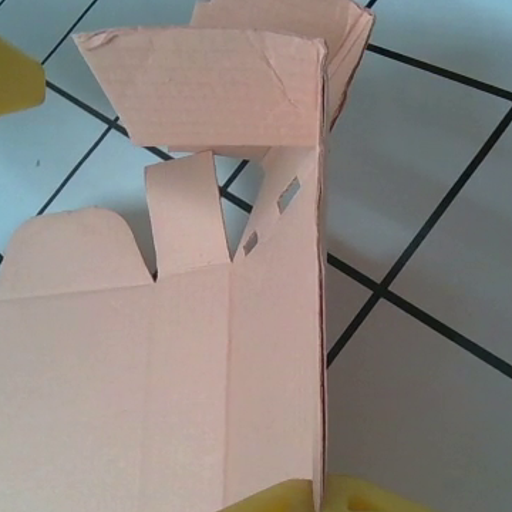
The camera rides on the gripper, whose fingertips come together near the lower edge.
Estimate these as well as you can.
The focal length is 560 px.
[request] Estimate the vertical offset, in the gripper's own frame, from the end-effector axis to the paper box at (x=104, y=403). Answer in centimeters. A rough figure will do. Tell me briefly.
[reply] Go 7 cm down.
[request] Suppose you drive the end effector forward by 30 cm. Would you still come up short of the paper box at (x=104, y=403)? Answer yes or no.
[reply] No
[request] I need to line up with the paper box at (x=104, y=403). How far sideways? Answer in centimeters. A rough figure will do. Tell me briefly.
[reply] Around 9 cm left.
